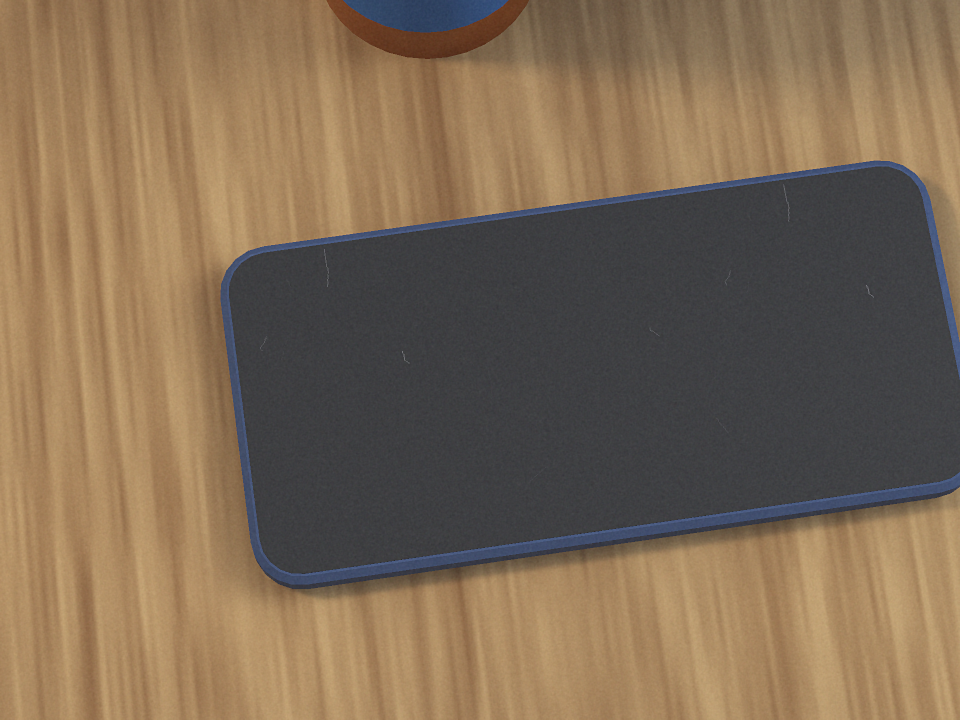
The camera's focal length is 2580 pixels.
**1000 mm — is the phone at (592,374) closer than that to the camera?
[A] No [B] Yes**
[B] Yes

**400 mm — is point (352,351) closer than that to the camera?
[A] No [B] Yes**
[A] No

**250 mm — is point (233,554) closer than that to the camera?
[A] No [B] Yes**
[A] No

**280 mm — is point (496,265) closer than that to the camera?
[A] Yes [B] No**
[B] No

